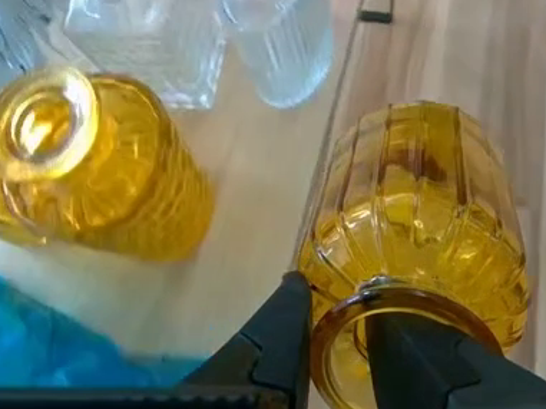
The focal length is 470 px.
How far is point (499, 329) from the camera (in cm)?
10.3
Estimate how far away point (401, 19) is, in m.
0.44
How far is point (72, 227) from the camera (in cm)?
17.5
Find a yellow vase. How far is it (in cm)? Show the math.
Position in the image: (410, 248)
Edges: (308, 279), (523, 255)
Size in the image = √((523 − 308)² + (279 − 255)²) = 216 px
Physical size ≈ 4.8 cm
Distance = focal length × physical size / size in the image = 470 × 4.8 / 216 = 10.4 cm
